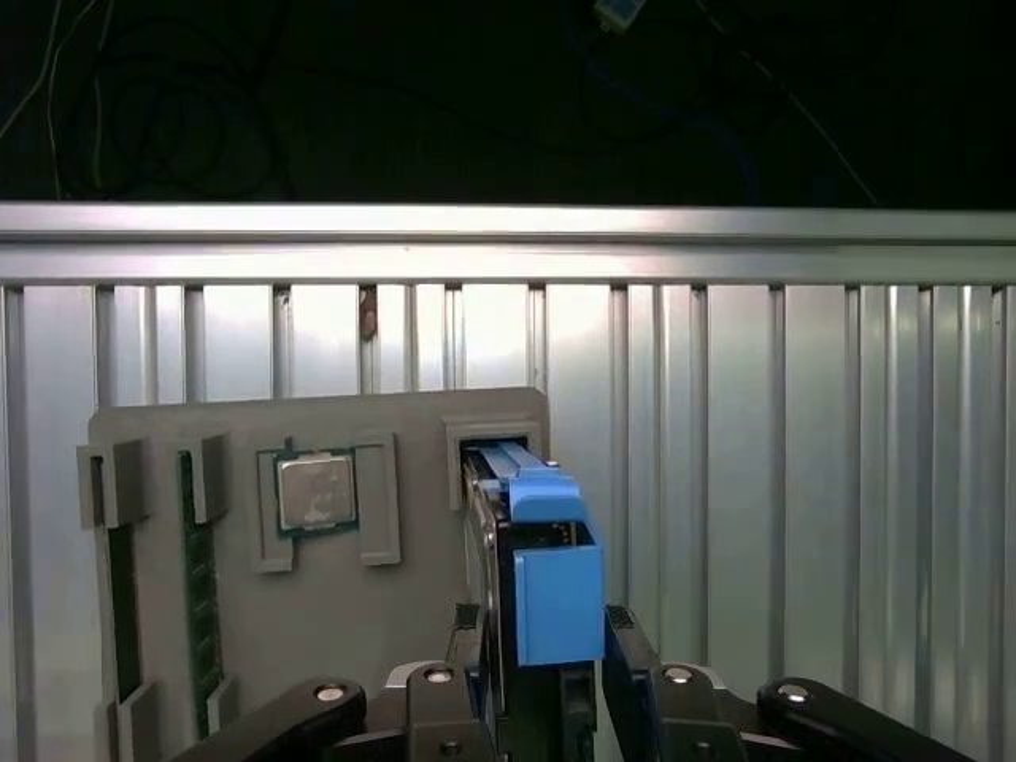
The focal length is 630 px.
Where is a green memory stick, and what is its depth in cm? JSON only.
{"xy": [200, 591], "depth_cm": 26.5}
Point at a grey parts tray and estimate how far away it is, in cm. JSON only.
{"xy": [161, 431], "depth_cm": 27.5}
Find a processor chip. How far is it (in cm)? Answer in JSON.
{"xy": [316, 492], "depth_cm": 27.4}
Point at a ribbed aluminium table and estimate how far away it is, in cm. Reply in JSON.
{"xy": [794, 475], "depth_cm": 30.9}
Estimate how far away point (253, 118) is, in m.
1.051
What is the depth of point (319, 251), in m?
0.289
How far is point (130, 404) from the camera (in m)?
0.282
